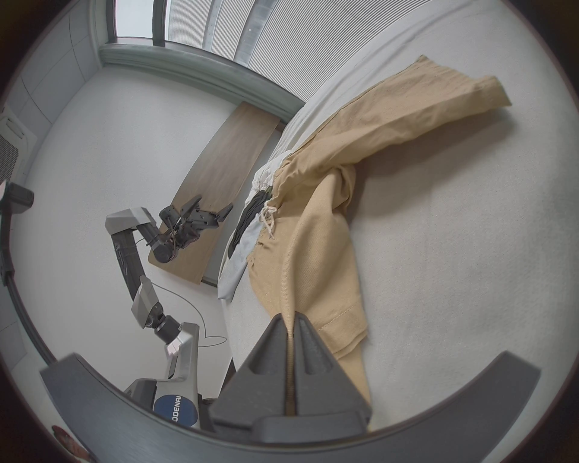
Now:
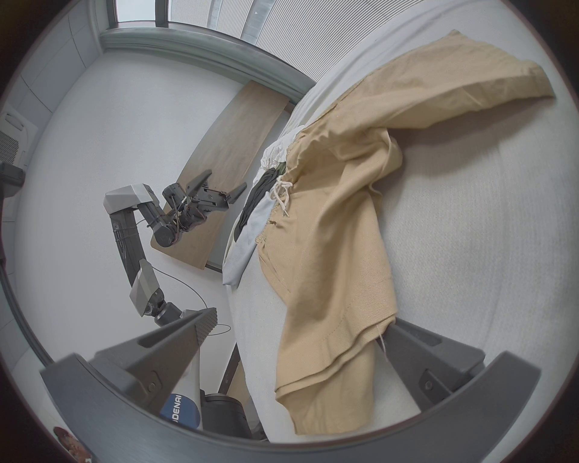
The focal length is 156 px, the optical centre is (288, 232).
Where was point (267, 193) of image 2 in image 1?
[257, 215]
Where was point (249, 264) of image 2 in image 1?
[242, 280]
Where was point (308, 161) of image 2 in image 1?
[287, 192]
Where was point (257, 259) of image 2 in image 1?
[247, 276]
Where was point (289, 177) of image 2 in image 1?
[274, 203]
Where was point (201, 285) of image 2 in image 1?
[197, 300]
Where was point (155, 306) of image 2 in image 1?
[155, 318]
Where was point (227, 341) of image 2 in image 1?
[224, 351]
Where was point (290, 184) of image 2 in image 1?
[275, 210]
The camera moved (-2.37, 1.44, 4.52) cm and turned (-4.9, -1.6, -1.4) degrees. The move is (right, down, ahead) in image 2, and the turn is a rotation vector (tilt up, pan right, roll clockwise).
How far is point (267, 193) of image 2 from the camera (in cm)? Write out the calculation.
Same point in image 1: (257, 215)
Lens distortion: small
Corrected for the turn = (257, 215) rotated by (4.9, 1.6, 1.4) degrees = (262, 201)
Parallax in y = 201 - 193 = 8 px, too small to triangulate
Estimated depth: about 46.7 cm
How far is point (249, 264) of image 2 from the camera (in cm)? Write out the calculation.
Same point in image 1: (242, 280)
Lens distortion: small
Corrected for the turn = (242, 280) rotated by (4.9, 1.6, 1.4) degrees = (247, 264)
Parallax in x = 247 - 249 = -2 px, too small to triangulate
Estimated depth: about 42.0 cm
